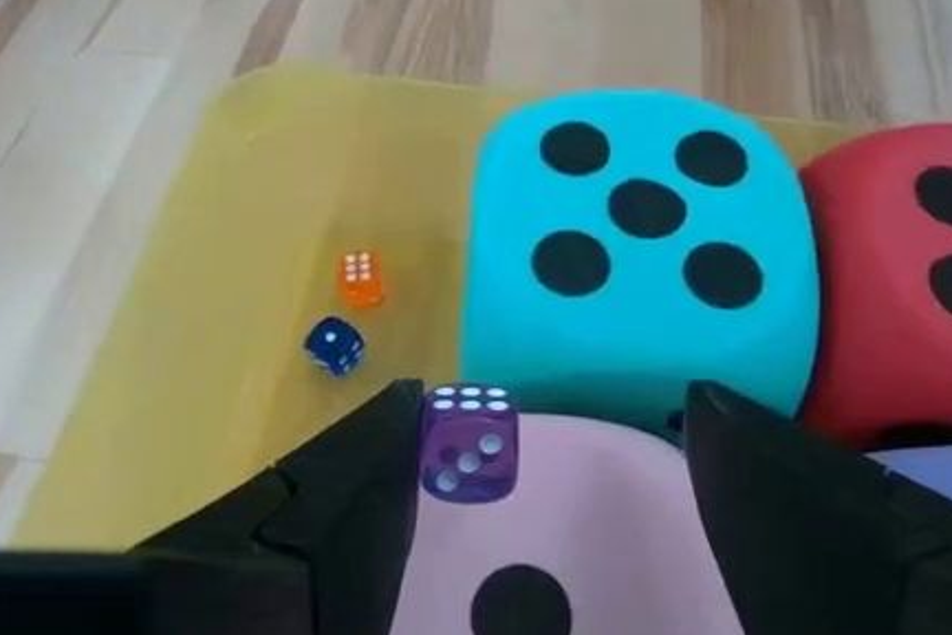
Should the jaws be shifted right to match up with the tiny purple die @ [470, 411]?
no
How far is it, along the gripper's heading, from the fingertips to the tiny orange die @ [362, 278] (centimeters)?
12.2 cm
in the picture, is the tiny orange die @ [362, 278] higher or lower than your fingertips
higher
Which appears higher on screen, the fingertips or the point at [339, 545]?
the fingertips
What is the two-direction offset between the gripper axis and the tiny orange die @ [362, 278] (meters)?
left by 0.052 m, then down by 0.024 m
